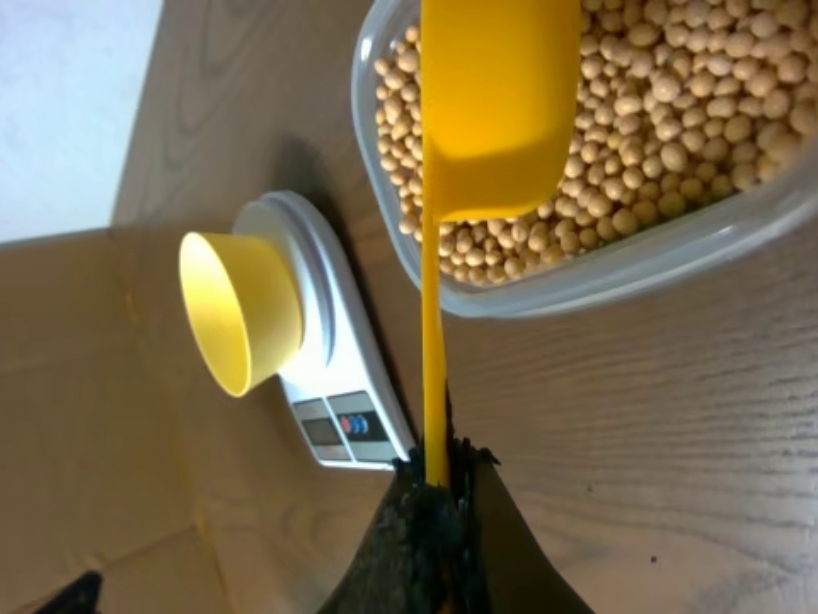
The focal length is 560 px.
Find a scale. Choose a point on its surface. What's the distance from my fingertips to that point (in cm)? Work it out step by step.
Where the fingertips would meet: at (426, 507), depth ≈ 9.5 cm
Scale: at (339, 394), depth ≈ 40.3 cm
Forward = object depth − fingertip depth = 40.3 − 9.5 = 30.8 cm
Right of the fingertips ≈ -6.3 cm
Down from the fingertips ≈ 3.1 cm
Total distance = √(forward² + right² + down²) = √(30.8² + (-6.3)² + 3.1²) = 31.6 cm
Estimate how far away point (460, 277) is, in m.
0.20
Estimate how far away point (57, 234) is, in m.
1.04
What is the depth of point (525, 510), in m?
0.31
